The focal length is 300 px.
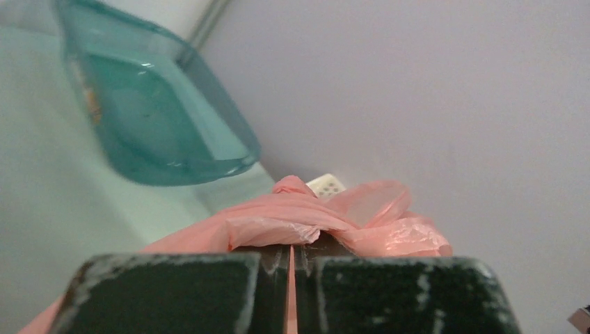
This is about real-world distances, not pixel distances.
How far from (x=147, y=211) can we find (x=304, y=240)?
1.189ft

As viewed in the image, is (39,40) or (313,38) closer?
(39,40)

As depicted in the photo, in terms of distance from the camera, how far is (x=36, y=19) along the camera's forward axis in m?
0.474

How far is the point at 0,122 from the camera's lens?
1.120ft

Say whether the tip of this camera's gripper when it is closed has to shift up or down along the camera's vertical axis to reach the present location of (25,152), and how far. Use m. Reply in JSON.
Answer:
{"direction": "up", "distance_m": 0.036}

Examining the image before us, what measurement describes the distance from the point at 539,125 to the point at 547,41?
0.132m

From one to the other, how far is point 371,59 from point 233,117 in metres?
0.293

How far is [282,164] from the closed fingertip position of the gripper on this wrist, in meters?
0.564

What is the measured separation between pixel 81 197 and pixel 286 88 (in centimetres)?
45.2

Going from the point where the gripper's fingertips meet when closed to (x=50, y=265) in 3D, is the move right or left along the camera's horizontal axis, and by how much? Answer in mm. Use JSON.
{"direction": "left", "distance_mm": 234}

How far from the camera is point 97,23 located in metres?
0.513

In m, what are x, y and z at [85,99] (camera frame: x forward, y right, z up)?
(0.395, -0.282, 0.091)

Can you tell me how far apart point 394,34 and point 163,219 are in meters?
0.510

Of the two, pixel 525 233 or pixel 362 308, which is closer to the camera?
pixel 362 308

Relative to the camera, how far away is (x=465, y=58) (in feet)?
1.706

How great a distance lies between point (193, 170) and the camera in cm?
38.8

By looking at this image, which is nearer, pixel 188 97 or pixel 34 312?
pixel 34 312

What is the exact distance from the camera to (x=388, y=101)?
58.8 centimetres

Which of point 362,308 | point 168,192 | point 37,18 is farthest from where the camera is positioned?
point 37,18

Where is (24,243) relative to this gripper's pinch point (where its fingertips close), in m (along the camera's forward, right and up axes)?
(0.131, -0.256, -0.053)

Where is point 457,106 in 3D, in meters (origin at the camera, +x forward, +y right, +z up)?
(0.539, 0.290, 0.109)

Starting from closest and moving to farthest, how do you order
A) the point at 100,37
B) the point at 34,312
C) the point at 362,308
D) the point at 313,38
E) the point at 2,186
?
the point at 362,308
the point at 34,312
the point at 2,186
the point at 100,37
the point at 313,38

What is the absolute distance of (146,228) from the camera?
14.76 inches

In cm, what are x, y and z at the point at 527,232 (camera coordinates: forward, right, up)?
(52.2, 40.6, -11.5)

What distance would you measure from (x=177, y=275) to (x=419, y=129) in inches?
23.57

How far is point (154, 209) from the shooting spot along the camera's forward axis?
0.401 metres

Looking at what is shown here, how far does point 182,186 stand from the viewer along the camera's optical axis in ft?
1.509
